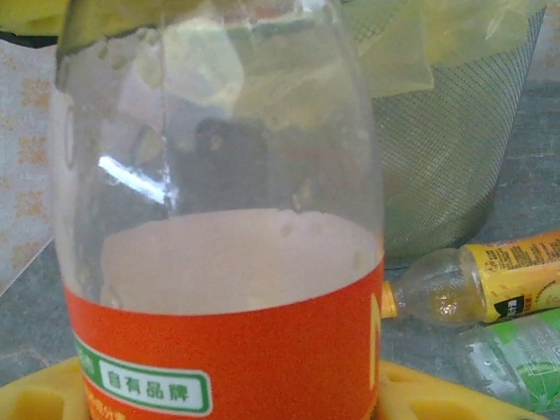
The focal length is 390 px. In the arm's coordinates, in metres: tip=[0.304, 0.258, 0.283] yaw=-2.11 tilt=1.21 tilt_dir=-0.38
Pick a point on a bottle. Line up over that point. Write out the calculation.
Bottle: pixel (218, 193)
Where the gripper would land: (247, 376)
Offset right in the image ≈ 0.018 m (measured parallel to the ground, though from here the point appears left of the landing spot)
Offset up in the image ≈ 0.004 m
Image right, in the arm's axes = (cos(yaw), sin(yaw)) = (cos(-2.11), sin(-2.11)) = (-0.513, -0.858)
Image up, in the arm's axes = (-sin(yaw), cos(yaw)) = (0.858, -0.513)
Move = offset right × image right + offset up × image up = 0.018 × (-0.513, -0.858) + 0.004 × (0.858, -0.513) = (-0.006, -0.017) m
Target = tip + move = (0.304, 0.258) + (-0.006, -0.017) = (0.298, 0.241) m
Length of the move = √((-0.006)² + (-0.017)²) = 0.018 m
Lined up already (within 0.02 m)? 0.018 < 0.02, so yes
